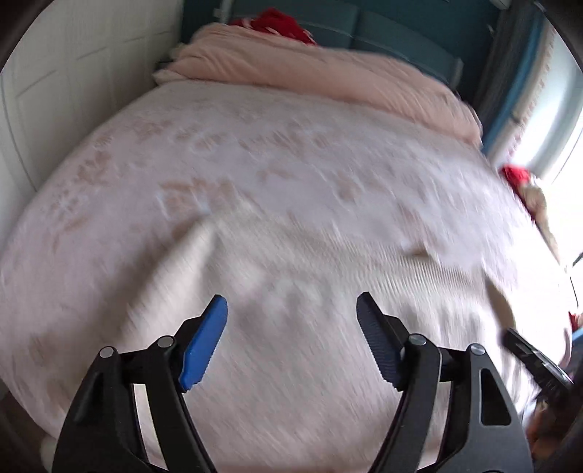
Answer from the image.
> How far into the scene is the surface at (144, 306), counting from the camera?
0.162 meters, roughly.
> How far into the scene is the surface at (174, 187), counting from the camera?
0.273 meters, roughly.
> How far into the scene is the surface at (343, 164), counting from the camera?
0.398 meters, roughly.
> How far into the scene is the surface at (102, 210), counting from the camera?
0.219 meters, roughly.
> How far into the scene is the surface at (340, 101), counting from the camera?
0.694 meters, roughly.
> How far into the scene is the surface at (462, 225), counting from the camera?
0.387 meters, roughly.
